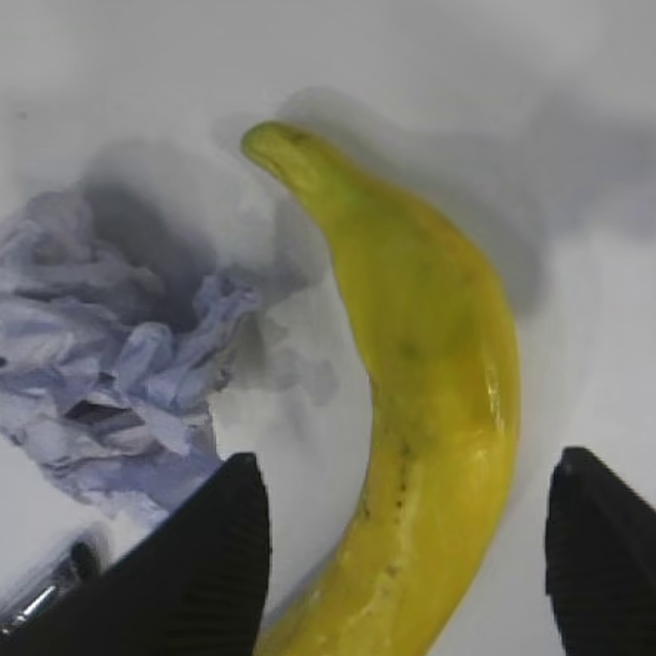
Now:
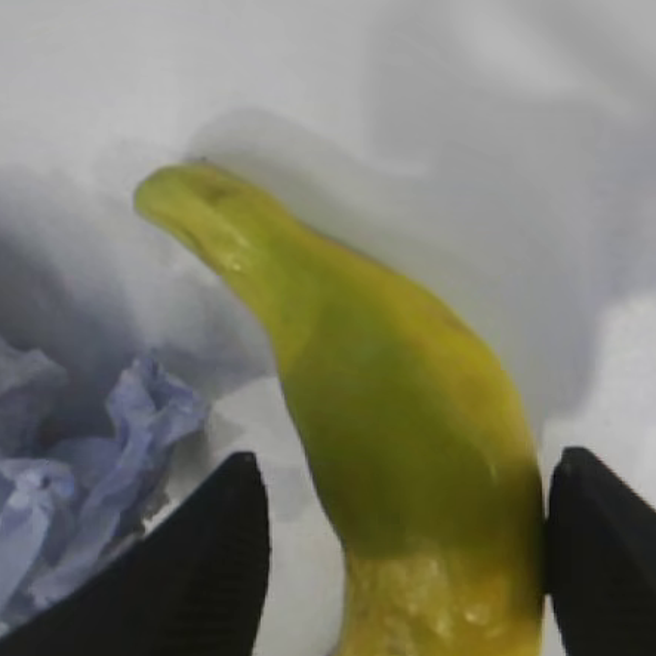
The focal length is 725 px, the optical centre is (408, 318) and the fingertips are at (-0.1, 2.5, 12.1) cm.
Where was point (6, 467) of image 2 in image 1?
[125, 328]
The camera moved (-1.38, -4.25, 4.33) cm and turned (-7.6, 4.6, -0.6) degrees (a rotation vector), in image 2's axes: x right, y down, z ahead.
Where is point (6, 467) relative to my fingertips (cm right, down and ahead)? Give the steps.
In image 1: (125, 328)
Lens distortion: small
With the camera's turn undone = (125, 328) rotated by (7.6, -4.6, 0.6) degrees = (54, 227)
Shift in y = 227 − 467 = -240 px
Pixels from centre = 227 − 318 = -91 px
Depth = (focal length × move down − pixels from centre × move ahead) / shift = (725 × (-4.25) − (-91) × 4.33) / (-240) = (-3081.25 − (-394.03)) / (-240) = -2687.22 / (-240) = 11.2 cm
Right of the camera = (x − centre x) × depth / focal length = (6 − 408) × 11.2 / 725 = -6.2 cm
Down from the camera = (y − centre y) × depth / focal length = (467 − 318) × 11.2 / 725 = 2.3 cm
Offset = (right, down, depth) − fingertips = (-6.2, 2.3, 11.2) − (-0.1, 2.5, 12.1) = (-6.1, -0.2, -0.9) cm
Would closing now pinch that exact spot? no
